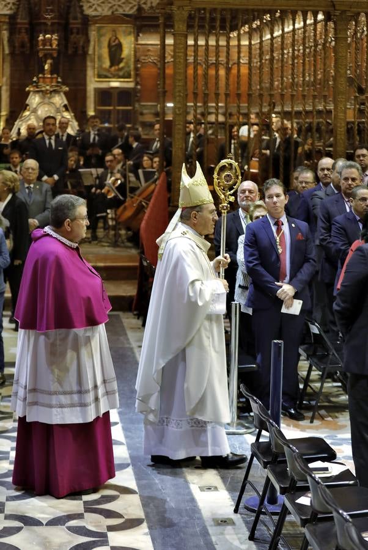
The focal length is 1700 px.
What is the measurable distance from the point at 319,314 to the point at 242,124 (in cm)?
969

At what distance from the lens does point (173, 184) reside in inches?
687

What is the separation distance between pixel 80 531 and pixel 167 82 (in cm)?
2850

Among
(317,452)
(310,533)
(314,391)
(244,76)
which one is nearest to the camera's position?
(310,533)

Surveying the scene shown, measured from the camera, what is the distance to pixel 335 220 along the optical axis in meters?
14.2

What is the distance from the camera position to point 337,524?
19.1 feet

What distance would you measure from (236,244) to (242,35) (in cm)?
2106

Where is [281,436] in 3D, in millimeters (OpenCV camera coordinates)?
(447, 742, 7819)

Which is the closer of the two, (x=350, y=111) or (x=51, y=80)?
(x=350, y=111)

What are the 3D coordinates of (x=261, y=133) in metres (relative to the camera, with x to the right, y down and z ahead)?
(0.80, -1.46, 17.59)

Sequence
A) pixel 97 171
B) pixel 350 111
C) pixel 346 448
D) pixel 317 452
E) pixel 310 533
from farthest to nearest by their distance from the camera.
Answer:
pixel 97 171, pixel 350 111, pixel 346 448, pixel 317 452, pixel 310 533

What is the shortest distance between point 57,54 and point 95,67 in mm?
905

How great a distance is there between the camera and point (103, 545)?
860 cm

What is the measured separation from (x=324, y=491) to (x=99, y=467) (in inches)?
148

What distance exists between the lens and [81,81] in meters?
39.1

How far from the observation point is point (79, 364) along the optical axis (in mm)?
9701

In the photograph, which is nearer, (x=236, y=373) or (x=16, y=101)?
(x=236, y=373)

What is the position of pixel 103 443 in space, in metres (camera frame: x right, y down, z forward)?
(-0.47, 0.99, 9.96)

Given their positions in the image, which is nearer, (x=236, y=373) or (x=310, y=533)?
(x=310, y=533)

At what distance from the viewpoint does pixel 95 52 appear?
38862 mm

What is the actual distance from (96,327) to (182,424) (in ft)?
3.59

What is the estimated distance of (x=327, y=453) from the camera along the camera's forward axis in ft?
28.7

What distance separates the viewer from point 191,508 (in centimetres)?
957
